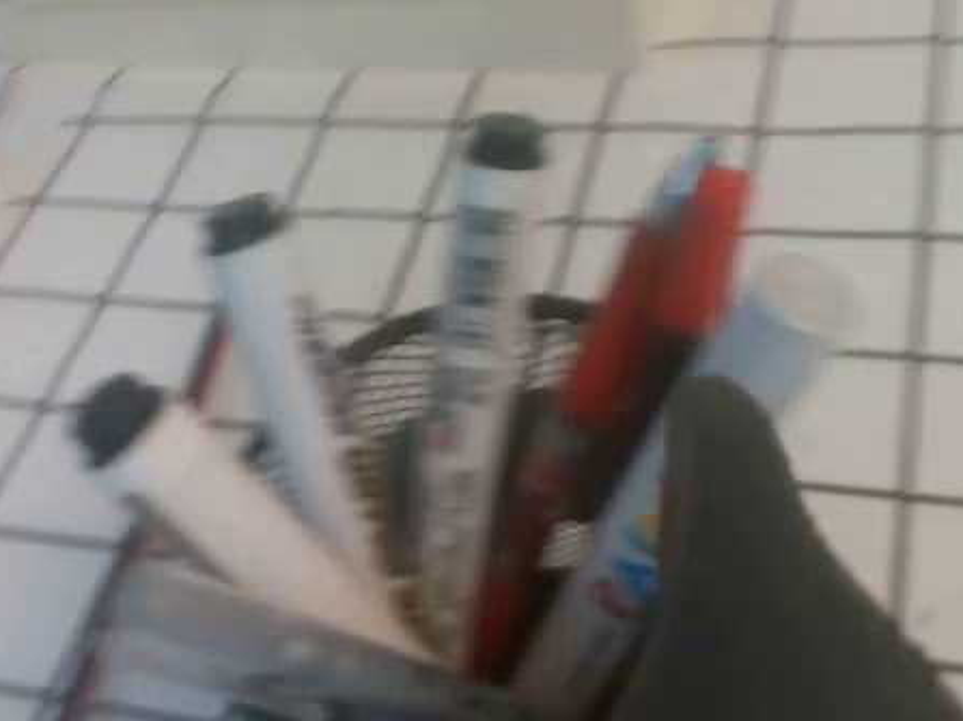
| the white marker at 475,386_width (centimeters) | 1.5 |
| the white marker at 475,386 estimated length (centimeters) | 9.6 |
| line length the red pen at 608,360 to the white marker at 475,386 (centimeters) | 2.5 |
